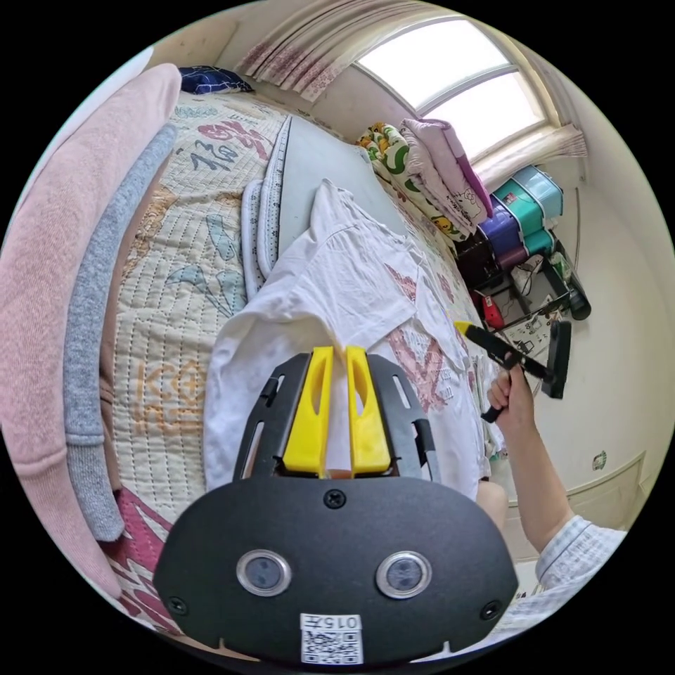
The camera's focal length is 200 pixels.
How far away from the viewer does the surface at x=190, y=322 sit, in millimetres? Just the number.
137
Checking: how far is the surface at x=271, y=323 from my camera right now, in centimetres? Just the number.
16
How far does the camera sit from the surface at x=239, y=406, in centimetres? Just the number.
14
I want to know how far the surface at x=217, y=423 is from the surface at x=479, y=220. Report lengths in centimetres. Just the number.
163
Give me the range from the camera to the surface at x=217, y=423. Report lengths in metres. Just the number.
0.12
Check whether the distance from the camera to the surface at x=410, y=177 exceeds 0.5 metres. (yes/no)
Yes
